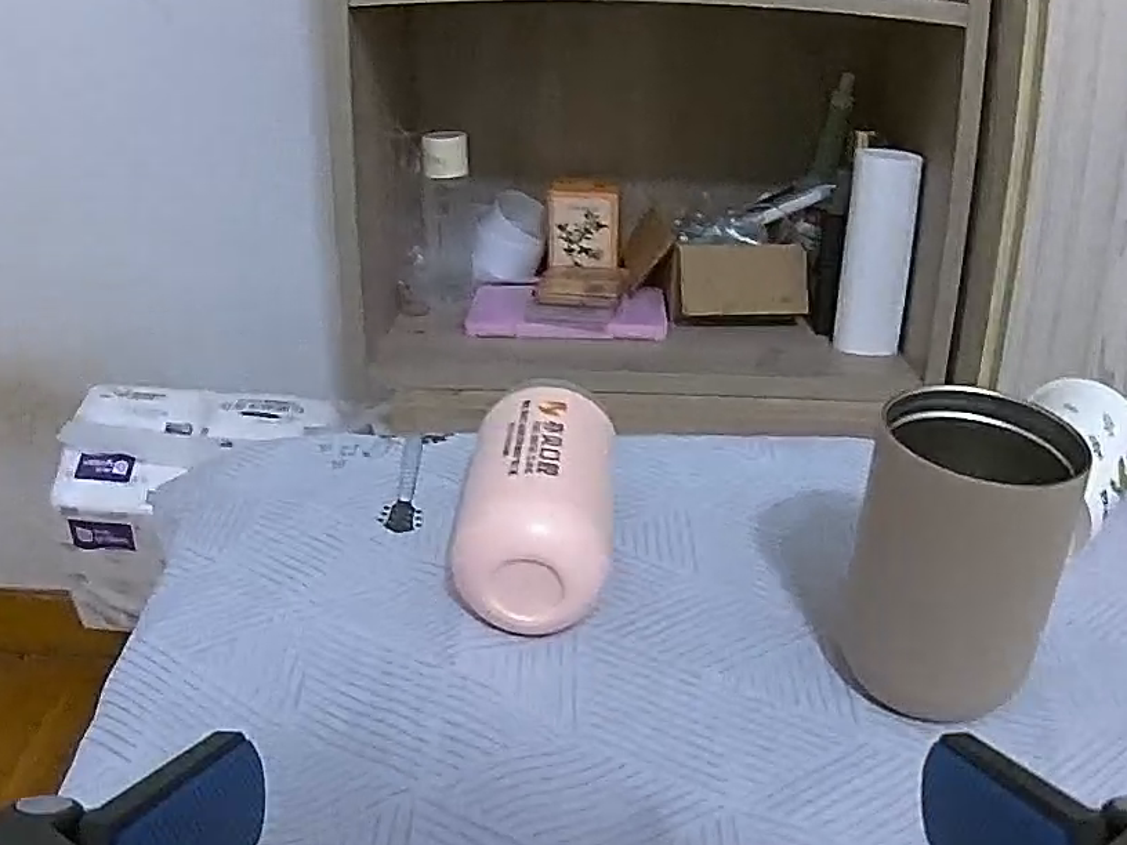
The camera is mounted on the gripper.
Shifting my gaze from the taupe tumbler @ x=964, y=562 to the pink bottle @ x=536, y=514 in this shot, do my eyes move left or right? Return JSON. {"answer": "left"}
Should someone behind the camera, looking the same way, grab the taupe tumbler @ x=964, y=562 with their left or right hand to avoid reaching across their body? Return JSON. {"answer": "right"}
